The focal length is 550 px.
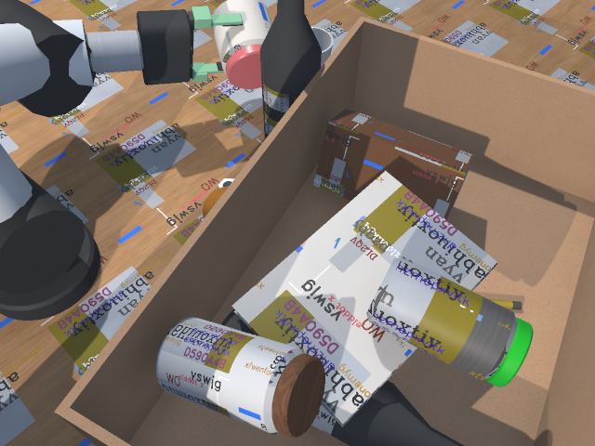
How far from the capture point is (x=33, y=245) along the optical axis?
58.2cm

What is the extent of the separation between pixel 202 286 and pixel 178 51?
0.328 meters

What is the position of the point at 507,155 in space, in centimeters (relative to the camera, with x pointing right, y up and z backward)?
(30.3, 9.7, -78.9)

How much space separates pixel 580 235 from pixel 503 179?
0.129 metres

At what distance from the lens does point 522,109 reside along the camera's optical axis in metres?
0.720

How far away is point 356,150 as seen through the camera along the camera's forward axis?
704 mm

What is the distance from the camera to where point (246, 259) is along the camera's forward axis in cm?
69.2

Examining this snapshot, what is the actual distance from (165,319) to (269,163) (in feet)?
0.686

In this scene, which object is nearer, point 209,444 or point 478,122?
point 209,444

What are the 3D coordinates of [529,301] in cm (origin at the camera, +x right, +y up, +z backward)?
(29.1, -9.8, -68.5)

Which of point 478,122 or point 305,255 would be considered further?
point 478,122

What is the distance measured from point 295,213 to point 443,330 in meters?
0.324

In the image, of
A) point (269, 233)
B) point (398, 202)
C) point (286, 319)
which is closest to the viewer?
point (286, 319)

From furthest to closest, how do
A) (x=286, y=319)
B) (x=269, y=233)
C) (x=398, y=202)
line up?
(x=269, y=233)
(x=398, y=202)
(x=286, y=319)

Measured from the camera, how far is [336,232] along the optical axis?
1.960 ft

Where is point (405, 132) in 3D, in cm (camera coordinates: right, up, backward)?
(14.3, 12.0, -72.3)

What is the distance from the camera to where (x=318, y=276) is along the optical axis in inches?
22.63

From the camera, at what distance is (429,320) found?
0.486 m

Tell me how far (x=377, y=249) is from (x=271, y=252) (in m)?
0.181

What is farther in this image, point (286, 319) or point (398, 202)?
point (398, 202)

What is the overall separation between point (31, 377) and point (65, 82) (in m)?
0.360

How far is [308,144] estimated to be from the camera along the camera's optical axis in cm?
73.1

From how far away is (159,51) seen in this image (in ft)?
2.343
